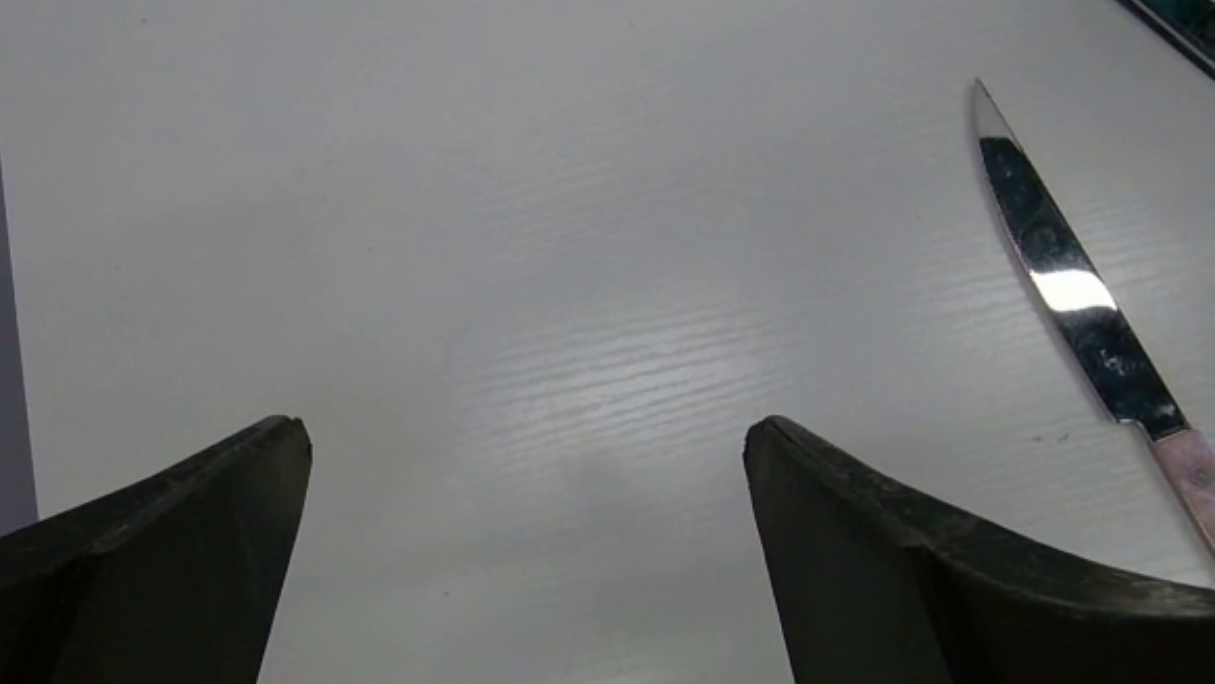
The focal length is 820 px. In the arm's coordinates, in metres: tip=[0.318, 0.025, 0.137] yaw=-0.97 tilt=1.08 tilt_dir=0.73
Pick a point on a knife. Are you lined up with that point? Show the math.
Knife: at (1120, 370)
Spot straight below the gripper: (628, 453)
Error right in the image ≈ 0.147 m
Error up in the image ≈ 0.022 m
Image right, in the arm's axes = (cos(yaw), sin(yaw)) = (cos(-0.97), sin(-0.97)) = (0.565, -0.825)
Image up, in the arm's axes = (-sin(yaw), cos(yaw)) = (0.825, 0.565)
Move = error right × image right + error up × image up = 0.147 × (0.565, -0.825) + 0.022 × (0.825, 0.565) = (0.101, -0.109) m
Target = tip + move = (0.318, 0.025) + (0.101, -0.109) = (0.419, -0.084) m
Length of the move = √(0.101² + (-0.109)²) = 0.149 m
Lined up (within 0.02 m)? 0.149 ≥ 0.02, so no
